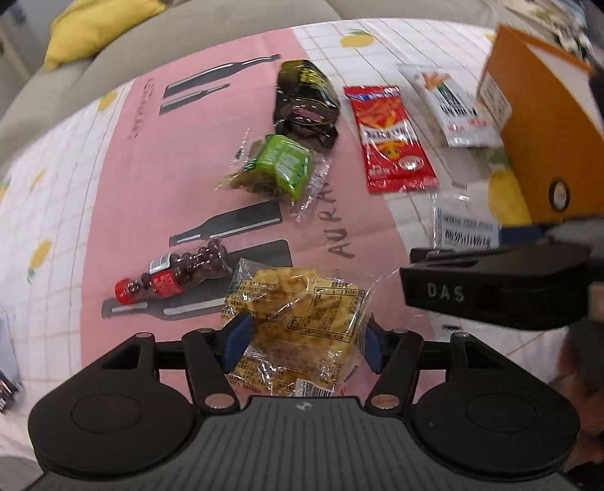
In the actual world, pixel <183, 182> is how far from pixel <481, 54> (centimeters)? 49.5 cm
Pixel <410, 70> and pixel <496, 163>: distance (centimeters)? 13.4 cm
Say whether pixel <344, 245> is located less than 30 cm from the camera that shot this. yes
What depth does the camera see pixel <410, 70> at (centimeters)? 24.2 cm
What's the z-distance of pixel <406, 383> from the camera (centimeters)? 6.7 cm
Need depth of pixel <496, 163> from the camera. Answer in centimeters. 22.0 cm
Estimate the distance from the camera to pixel <183, 63>. Answer in centimeters. 35.8 cm
